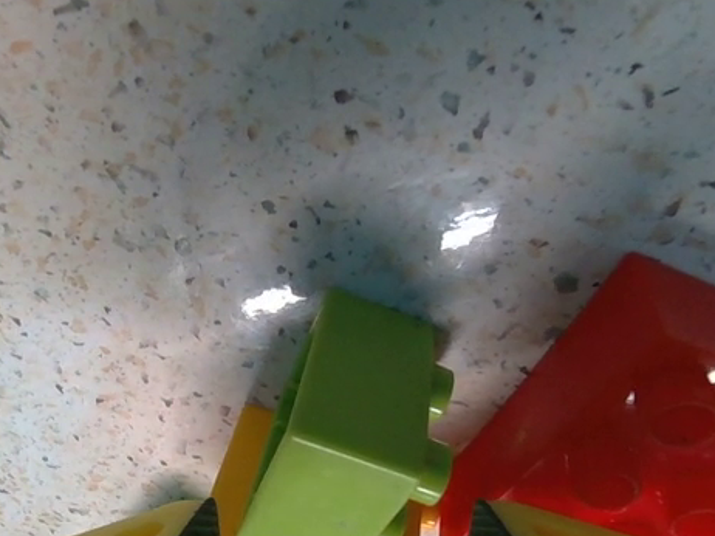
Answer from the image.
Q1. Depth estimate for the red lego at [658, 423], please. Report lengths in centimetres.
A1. 7.9 cm

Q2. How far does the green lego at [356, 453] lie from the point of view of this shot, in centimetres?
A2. 7.8 cm

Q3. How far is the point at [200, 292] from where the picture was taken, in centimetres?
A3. 10.6 cm

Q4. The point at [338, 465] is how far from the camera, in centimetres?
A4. 7.9 cm

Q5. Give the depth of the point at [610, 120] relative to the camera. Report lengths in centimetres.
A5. 8.0 cm

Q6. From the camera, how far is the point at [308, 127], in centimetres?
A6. 8.6 cm

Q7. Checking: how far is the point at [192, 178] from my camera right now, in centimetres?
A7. 9.4 cm

